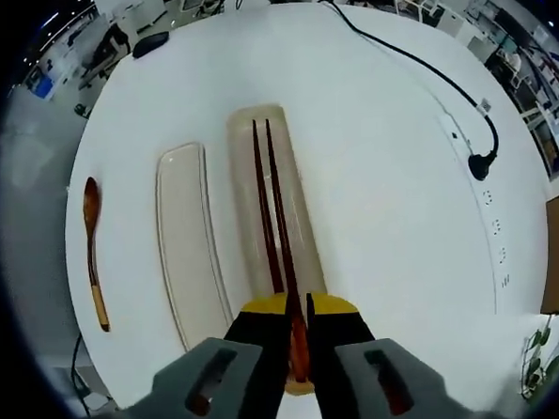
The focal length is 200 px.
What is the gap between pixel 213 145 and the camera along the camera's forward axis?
17.9 cm

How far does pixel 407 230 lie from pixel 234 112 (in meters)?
0.207

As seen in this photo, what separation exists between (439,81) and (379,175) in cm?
27.1

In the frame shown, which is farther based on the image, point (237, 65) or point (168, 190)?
point (237, 65)

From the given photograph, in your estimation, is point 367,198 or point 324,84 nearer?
point 367,198

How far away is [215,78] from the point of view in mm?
209

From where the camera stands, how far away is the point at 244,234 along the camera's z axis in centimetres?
15.5

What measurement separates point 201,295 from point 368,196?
0.538ft

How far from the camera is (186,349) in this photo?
131 mm

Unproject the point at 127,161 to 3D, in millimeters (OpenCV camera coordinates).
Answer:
(-186, -56, 184)

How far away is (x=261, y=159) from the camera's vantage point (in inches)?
6.65

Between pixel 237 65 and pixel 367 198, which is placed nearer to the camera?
pixel 367 198

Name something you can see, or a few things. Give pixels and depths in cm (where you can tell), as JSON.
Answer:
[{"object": "white table", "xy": [388, 220], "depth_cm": 15.3}, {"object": "long tan cutlery case tray", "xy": [303, 239], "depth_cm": 15.1}, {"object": "plug", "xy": [476, 163]}, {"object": "brown wooden spoon", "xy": [91, 205]}]

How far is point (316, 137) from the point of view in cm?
17.6

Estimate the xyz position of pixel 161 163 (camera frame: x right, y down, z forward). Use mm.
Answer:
(-124, -46, 177)

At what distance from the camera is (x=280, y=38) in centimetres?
23.3

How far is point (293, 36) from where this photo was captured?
23.5cm

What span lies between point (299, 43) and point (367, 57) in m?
0.108
